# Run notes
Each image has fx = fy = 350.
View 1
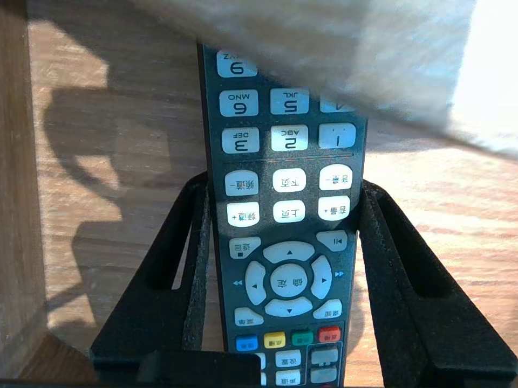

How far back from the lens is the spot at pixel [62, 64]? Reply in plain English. Looks like 12.3 cm.
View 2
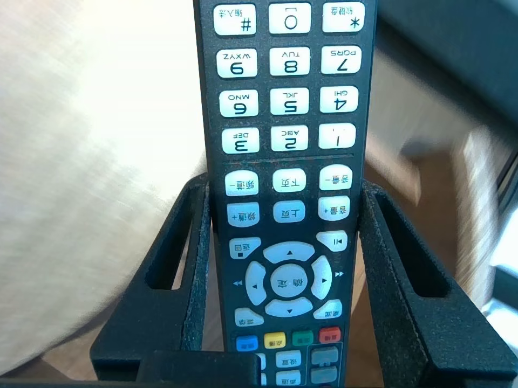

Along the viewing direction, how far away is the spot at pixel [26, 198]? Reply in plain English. 18.4 cm from the camera.
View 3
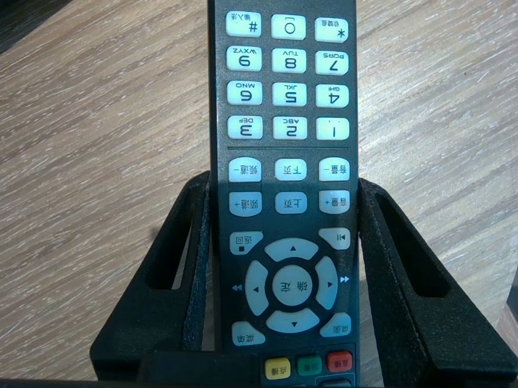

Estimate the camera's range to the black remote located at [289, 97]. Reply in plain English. It's about 12.7 cm away.
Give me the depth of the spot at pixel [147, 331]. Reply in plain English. Roughly 7.6 cm from the viewpoint.
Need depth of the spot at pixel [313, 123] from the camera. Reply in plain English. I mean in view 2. About 9.2 cm.
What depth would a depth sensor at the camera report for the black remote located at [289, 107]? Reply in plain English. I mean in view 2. Approximately 9.0 cm.
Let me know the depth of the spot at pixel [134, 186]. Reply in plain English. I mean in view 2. The camera is 19.2 cm from the spot at pixel [134, 186].
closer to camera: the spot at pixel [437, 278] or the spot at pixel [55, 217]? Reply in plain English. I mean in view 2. I'd say the spot at pixel [437, 278].
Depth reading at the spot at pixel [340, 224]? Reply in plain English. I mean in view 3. Maybe 13.4 cm.
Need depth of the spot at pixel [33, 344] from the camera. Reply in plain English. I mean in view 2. 18.5 cm from the camera.
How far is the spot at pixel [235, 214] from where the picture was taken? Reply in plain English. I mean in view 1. About 11.9 cm from the camera.
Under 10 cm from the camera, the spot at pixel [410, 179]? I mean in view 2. nope
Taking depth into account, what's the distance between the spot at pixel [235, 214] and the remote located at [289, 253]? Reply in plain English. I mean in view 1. The distance is about 2.4 cm.
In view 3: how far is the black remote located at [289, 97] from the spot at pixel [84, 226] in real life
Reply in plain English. My estimate is 9.6 cm.
